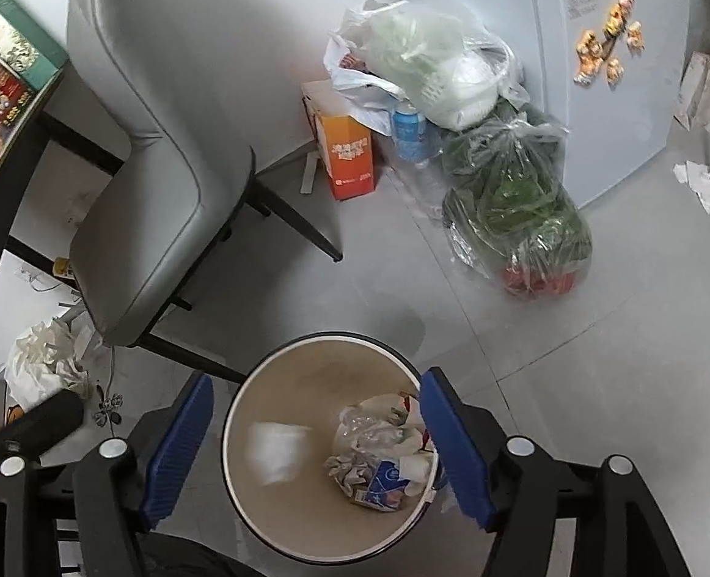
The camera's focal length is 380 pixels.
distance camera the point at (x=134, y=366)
44.0in

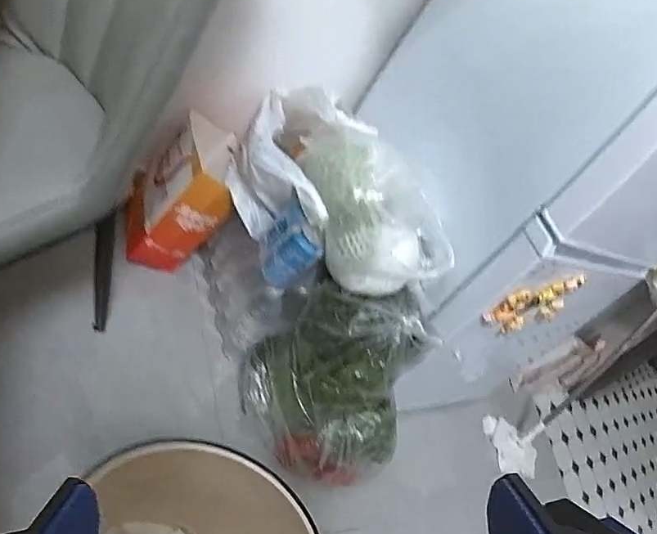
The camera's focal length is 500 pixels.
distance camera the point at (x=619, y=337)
48.5in

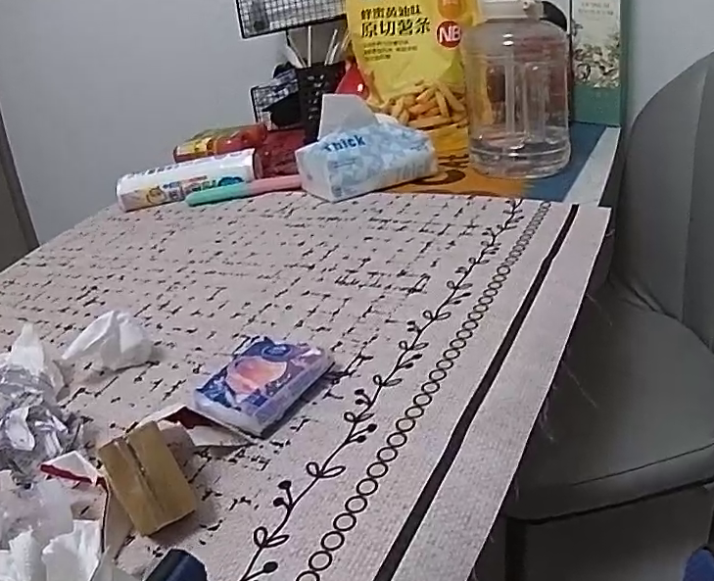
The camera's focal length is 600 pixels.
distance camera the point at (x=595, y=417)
29.0in

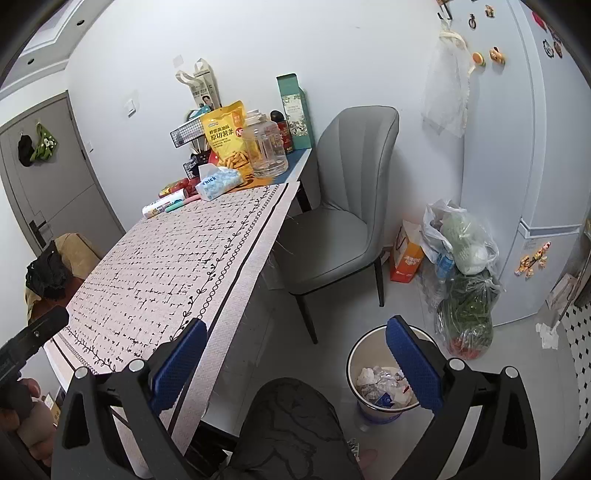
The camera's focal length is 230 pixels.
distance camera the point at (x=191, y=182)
33.6in

